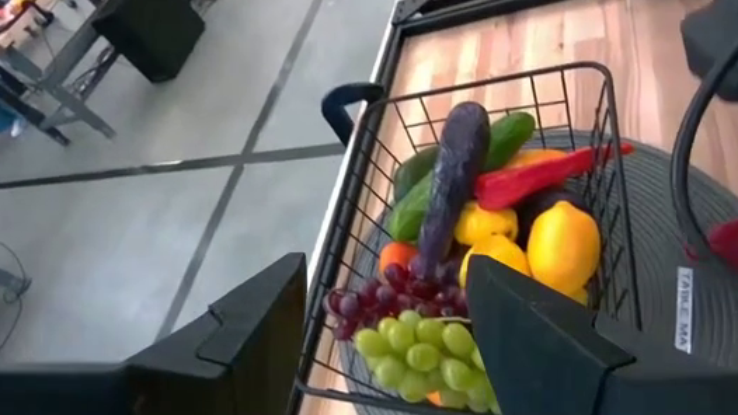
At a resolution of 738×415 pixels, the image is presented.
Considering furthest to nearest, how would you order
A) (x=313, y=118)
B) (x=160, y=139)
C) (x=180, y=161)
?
(x=160, y=139), (x=180, y=161), (x=313, y=118)

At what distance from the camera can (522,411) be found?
8.2 cm

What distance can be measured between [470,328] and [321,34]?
254.0cm

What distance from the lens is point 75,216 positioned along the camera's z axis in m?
2.671

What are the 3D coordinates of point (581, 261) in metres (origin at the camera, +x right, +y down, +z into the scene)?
(0.152, 0.039, 0.331)

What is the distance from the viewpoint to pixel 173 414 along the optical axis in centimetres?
3.9

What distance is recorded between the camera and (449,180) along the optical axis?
36.6 cm

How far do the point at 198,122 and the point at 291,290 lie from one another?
9.191ft

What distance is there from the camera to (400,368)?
0.944 feet

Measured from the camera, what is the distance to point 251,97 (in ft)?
8.308

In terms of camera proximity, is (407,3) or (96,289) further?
(96,289)

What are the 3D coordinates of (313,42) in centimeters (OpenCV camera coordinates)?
(-31.9, -94.6, 257.2)

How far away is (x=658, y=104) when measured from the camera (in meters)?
0.455

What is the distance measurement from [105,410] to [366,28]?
8.355 feet

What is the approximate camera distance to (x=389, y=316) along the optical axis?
0.354m

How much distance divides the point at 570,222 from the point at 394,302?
0.467ft

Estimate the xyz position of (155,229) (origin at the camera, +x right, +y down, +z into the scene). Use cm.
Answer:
(-106.8, 10.8, 222.7)

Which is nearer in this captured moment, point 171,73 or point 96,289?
point 96,289

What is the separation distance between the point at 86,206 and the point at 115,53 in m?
1.241

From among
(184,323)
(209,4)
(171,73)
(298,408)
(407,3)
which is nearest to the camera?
(298,408)

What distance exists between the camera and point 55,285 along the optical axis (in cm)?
233.8

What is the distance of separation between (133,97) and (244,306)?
371.9 cm

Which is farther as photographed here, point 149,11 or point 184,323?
point 149,11
